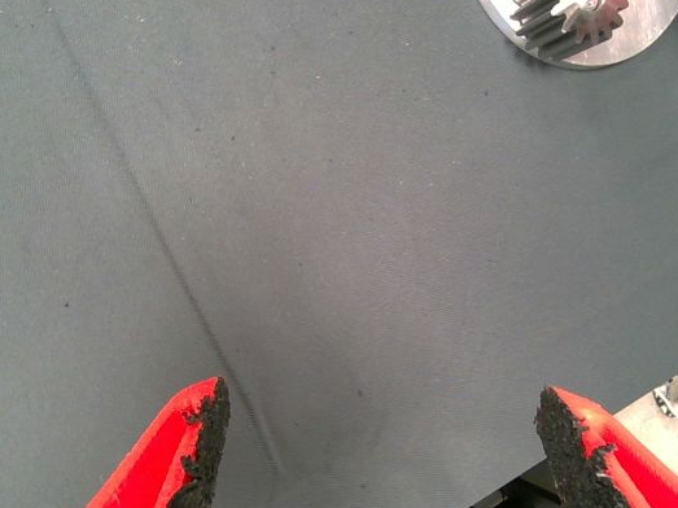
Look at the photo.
the point at (20, 474) depth from viewpoint	19.4cm
true distance the point at (112, 502) to the point at (20, 474)	17.1cm
nearest to cam (the point at (151, 298)|the point at (112, 502))	the point at (112, 502)
Distance (the point at (134, 179), the point at (18, 69))	5.6cm
estimated depth of the point at (349, 92)	22.6cm
point-to-point distance the point at (349, 92)–the point at (438, 265)	8.9cm
the point at (18, 69) camera depth	19.0cm
distance camera to the point at (134, 179)	20.2cm
